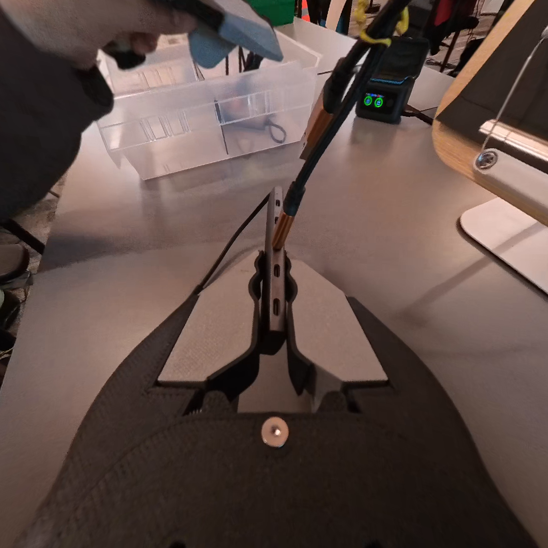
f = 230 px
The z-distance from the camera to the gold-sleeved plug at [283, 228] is 4.4 inches.
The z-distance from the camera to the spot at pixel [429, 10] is 64.3 inches.
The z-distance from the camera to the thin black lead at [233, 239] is 10.2 inches.
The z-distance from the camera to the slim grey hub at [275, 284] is 4.3 inches.
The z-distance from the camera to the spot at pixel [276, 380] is 6.9 inches.
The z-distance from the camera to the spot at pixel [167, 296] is 8.9 inches.
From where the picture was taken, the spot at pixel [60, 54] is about 7.2 inches away.
